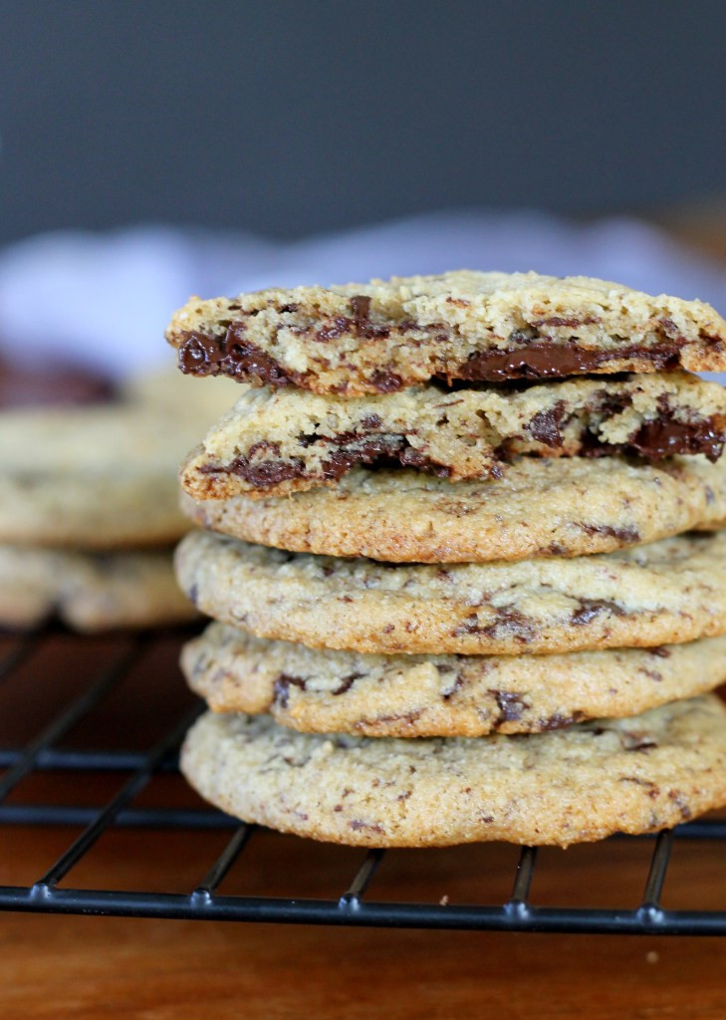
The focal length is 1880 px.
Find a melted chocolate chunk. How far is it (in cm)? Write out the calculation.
Pixel: (231, 358)
Endpoints: (179, 346), (301, 377)
Span in pixels = √((301 - 179)² + (377 - 346)²) = 126 px
True span ≈ 1.8 cm
Distance = focal length · true span / span in pixels = 1880 · 1.8 / 126 = 26.9 cm
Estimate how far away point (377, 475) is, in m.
0.282
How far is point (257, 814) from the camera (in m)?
0.280
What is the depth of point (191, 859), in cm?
31.0
